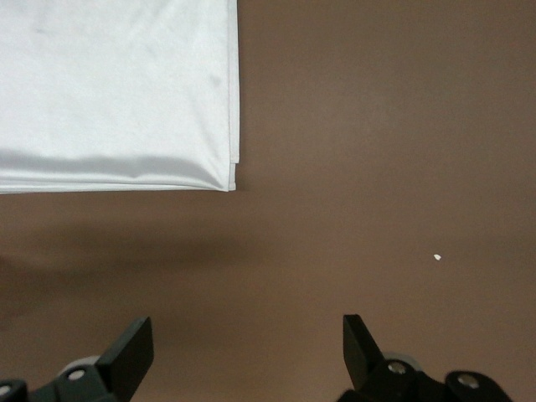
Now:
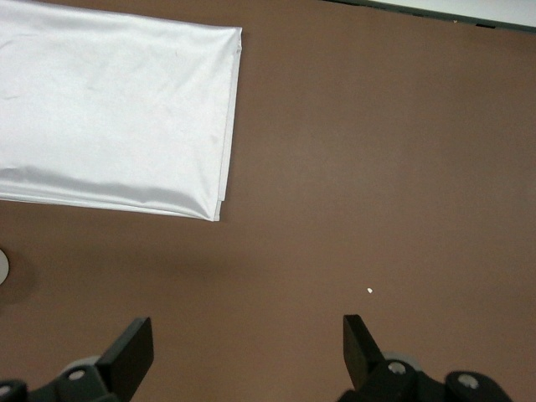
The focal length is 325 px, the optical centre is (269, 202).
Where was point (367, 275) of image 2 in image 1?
[432, 238]
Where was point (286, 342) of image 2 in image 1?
[335, 330]
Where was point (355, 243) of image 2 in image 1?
[415, 199]
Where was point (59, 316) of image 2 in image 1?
[58, 325]
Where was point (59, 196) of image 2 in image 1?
[28, 181]
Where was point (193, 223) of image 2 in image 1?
[203, 196]
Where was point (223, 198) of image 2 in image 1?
[237, 160]
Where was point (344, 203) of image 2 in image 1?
[397, 148]
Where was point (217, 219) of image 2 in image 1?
[232, 187]
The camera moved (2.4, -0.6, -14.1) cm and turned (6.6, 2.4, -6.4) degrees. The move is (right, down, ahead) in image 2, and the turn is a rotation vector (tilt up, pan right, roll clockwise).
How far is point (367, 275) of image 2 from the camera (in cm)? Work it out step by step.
Match in image 1: (432, 238)
Lens distortion: small
Corrected for the turn = (432, 238) rotated by (-6.6, -2.4, 6.4) degrees = (412, 293)
Shift in x = 412 - 367 = 45 px
Pixels from centre = 412 - 269 = 143 px
Depth = (focal length * move right - pixels from centre * move ahead) / shift = (325 * 2.4 - 143 * (-14.1)) / 45 = (780 - (-2016.3)) / 45 = 2796.3 / 45 = 62.1 cm
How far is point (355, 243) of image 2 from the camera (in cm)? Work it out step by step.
Match in image 1: (415, 199)
Lens distortion: small
Corrected for the turn = (415, 199) rotated by (-6.6, -2.4, 6.4) degrees = (397, 252)
Shift in x = 397 - 355 = 42 px
Pixels from centre = 397 - 269 = 128 px
Depth = (focal length * move right - pixels from centre * move ahead) / shift = (325 * 2.4 - 128 * (-14.1)) / 42 = (780 - (-1804.8)) / 42 = 2584.8 / 42 = 61.5 cm
